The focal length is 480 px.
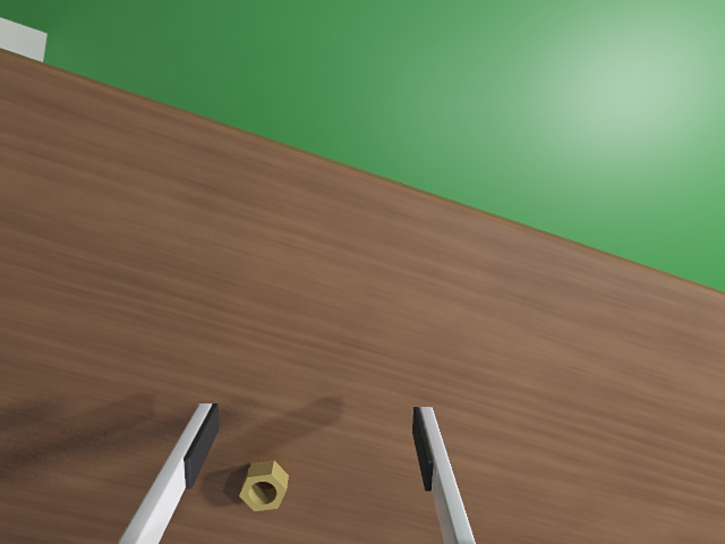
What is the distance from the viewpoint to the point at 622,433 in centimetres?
23.7

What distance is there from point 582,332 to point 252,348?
15.0 cm

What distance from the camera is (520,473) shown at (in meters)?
0.240

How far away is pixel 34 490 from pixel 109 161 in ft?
0.534

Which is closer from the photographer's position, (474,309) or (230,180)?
(230,180)

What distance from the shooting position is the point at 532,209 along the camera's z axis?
0.907m

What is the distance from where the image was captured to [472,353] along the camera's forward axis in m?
0.221

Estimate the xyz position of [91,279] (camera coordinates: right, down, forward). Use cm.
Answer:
(-11.4, 0.3, 20.2)

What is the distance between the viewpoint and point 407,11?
0.803 m

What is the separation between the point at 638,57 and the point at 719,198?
319 mm

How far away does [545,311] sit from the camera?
21.7cm

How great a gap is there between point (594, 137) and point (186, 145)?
2.840 ft

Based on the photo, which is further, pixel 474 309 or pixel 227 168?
pixel 474 309

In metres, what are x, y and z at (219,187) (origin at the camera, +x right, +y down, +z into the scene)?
(-0.058, -0.034, 0.194)

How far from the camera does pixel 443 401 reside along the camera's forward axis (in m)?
0.227

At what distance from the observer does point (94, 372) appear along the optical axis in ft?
0.703

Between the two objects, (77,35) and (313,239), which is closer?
(313,239)

